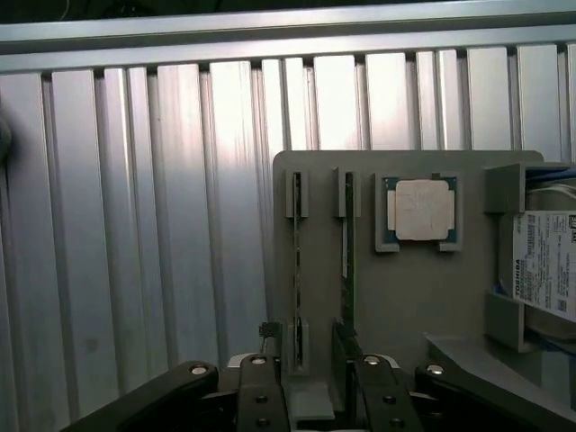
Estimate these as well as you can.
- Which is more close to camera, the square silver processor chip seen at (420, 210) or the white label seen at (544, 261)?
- The white label
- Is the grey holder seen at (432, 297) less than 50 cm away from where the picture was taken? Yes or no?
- Yes
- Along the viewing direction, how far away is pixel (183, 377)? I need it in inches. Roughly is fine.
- Approx. 4 in
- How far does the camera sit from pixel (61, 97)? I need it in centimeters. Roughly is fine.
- Approx. 26 cm
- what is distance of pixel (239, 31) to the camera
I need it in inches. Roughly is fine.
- Approx. 10 in
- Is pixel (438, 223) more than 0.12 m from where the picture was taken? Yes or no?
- Yes
